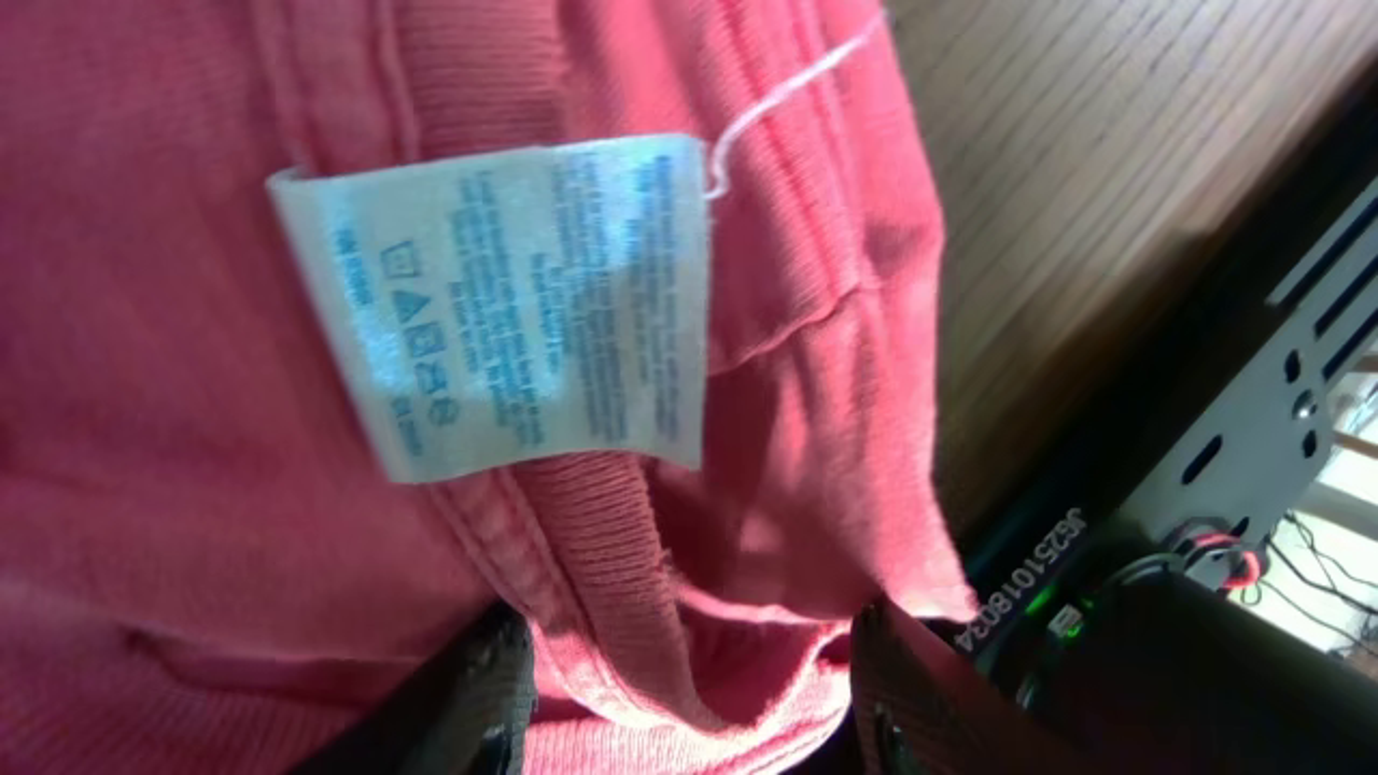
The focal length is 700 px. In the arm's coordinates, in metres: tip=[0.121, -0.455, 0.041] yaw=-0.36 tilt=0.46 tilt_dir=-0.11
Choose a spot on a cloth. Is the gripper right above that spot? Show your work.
Cloth: at (237, 582)
Where the gripper would land: (687, 636)
Error right in the picture ≈ -0.050 m
Error up in the picture ≈ 0.021 m
Picture right, in the arm's axes = (cos(yaw), sin(yaw)) = (cos(-0.36), sin(-0.36)) = (0.936, -0.352)
Picture up, in the arm's axes = (-sin(yaw), cos(yaw)) = (0.352, 0.936)
Move = error right × picture right + error up × picture up = -0.050 × (0.936, -0.352) + 0.021 × (0.352, 0.936) = (-0.039, 0.037) m
Target = tip + move = (0.121, -0.455) + (-0.039, 0.037) = (0.082, -0.418) m
Length of the move = √((-0.039)² + 0.037²) = 0.054 m
Lined up (within 0.02 m)? 0.054 ≥ 0.02, so no
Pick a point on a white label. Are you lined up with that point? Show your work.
White label: at (504, 268)
Where the gripper would land: (687, 636)
Error right in the picture ≈ -0.021 m
Error up in the picture ≈ 0.052 m
Picture right, in the arm's axes = (cos(yaw), sin(yaw)) = (cos(-0.36), sin(-0.36)) = (0.936, -0.352)
Picture up, in the arm's axes = (-sin(yaw), cos(yaw)) = (0.352, 0.936)
Move = error right × picture right + error up × picture up = -0.021 × (0.936, -0.352) + 0.052 × (0.352, 0.936) = (-0.001, 0.056) m
Target = tip + move = (0.121, -0.455) + (-0.001, 0.056) = (0.120, -0.399) m
Length of the move = √((-0.001)² + 0.056²) = 0.056 m
Lined up (within 0.02 m)? 0.056 ≥ 0.02, so no
